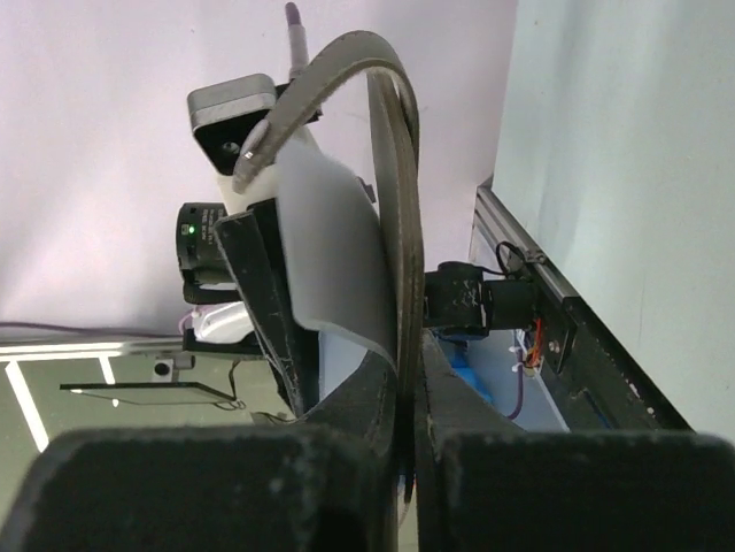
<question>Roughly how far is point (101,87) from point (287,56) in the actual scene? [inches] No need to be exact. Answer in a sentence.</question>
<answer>The distance from point (101,87) to point (287,56) is 11 inches.</answer>
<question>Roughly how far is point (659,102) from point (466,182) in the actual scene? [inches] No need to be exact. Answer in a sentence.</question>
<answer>The distance from point (659,102) to point (466,182) is 19 inches.</answer>
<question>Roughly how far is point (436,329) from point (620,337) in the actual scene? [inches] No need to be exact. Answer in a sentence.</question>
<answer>The distance from point (436,329) to point (620,337) is 8 inches.</answer>
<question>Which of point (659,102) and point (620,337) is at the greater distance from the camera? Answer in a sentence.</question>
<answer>Of point (659,102) and point (620,337), the camera is farther from point (620,337).</answer>
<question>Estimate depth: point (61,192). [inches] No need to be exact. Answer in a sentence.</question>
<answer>The distance between the lens and point (61,192) is 32 inches.</answer>
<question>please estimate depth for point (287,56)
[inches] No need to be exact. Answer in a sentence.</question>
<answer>Along the camera's viewing axis, point (287,56) is 29 inches out.</answer>
